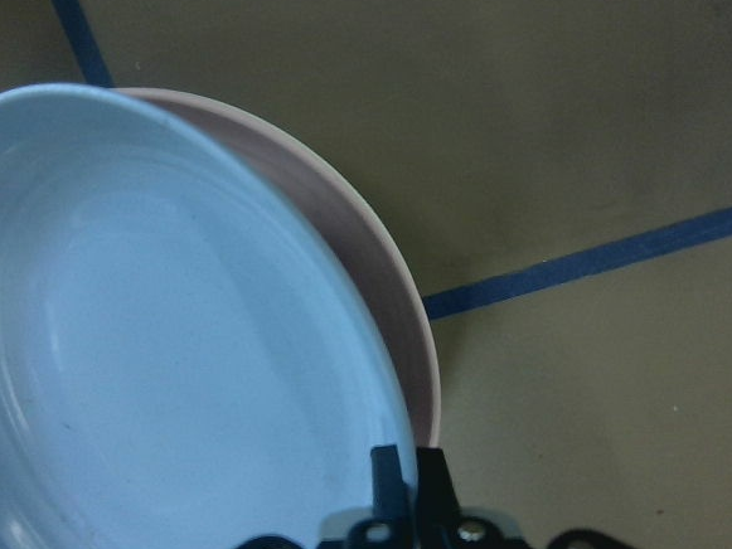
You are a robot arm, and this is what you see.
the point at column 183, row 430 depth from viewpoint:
22.2 centimetres.
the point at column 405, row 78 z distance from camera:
20.0 centimetres.
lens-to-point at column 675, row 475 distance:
22.6 centimetres.
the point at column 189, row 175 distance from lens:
19.7 centimetres.
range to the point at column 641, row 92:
19.1 centimetres.
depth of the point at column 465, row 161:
20.5 centimetres.
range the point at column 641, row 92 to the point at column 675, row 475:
14.6 centimetres.
